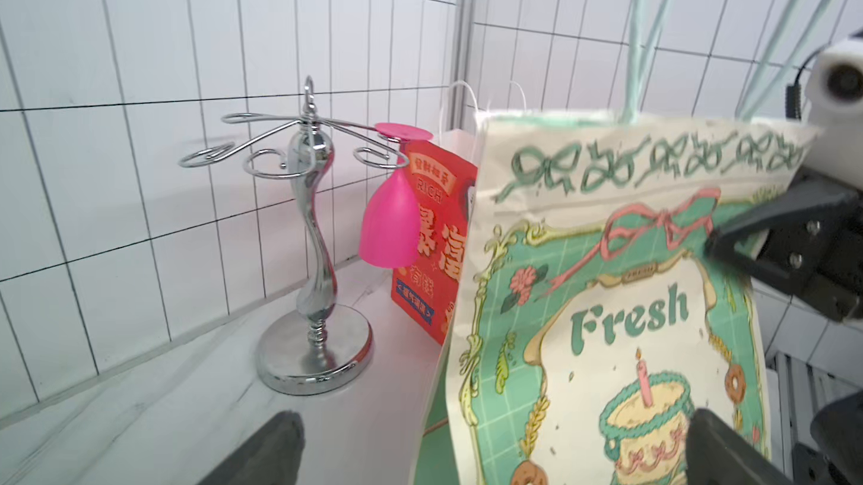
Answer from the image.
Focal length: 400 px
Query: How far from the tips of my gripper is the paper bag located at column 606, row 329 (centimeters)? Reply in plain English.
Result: Straight-line range from the fingertips to the paper bag located at column 606, row 329: 10.7 centimeters.
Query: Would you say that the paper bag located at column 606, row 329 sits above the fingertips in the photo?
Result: Yes.
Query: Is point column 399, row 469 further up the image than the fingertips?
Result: No.
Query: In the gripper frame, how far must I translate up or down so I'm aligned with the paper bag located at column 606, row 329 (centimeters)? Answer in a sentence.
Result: The up/down move of the end effector in its own frame that lines it up with the paper bag located at column 606, row 329 is 4.6 centimeters down.
